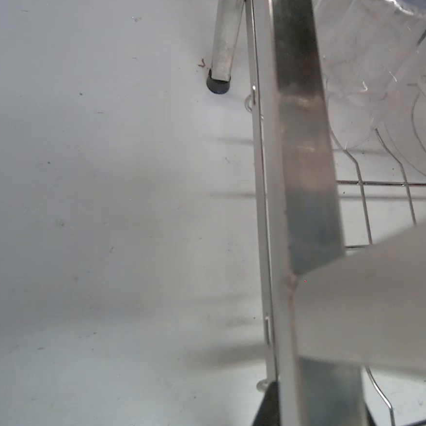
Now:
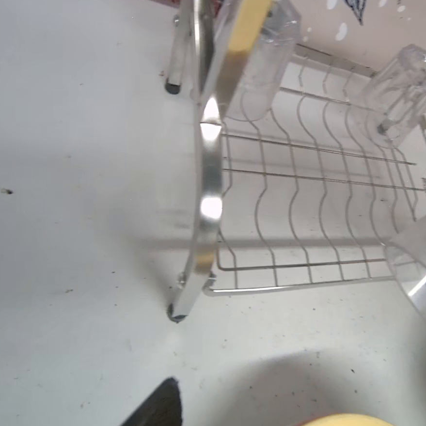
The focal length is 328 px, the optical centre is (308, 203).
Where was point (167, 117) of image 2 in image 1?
[210, 130]
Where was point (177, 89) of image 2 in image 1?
[225, 86]
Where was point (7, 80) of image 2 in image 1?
out of view
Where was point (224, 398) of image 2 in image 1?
out of view
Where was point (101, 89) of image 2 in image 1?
[112, 99]
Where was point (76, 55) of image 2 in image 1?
[74, 43]
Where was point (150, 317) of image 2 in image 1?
out of view
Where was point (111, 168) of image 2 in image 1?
[128, 235]
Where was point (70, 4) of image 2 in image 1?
out of view
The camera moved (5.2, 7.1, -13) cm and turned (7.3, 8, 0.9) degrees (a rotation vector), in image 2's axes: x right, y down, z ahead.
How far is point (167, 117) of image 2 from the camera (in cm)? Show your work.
Same point in image 1: (210, 130)
Lens distortion: small, but non-square pixels can throw off triangulation
Depth ≈ 34.6 cm
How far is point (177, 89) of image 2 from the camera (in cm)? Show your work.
Same point in image 1: (225, 86)
Lens distortion: small, but non-square pixels can throw off triangulation
Depth ≈ 36.0 cm
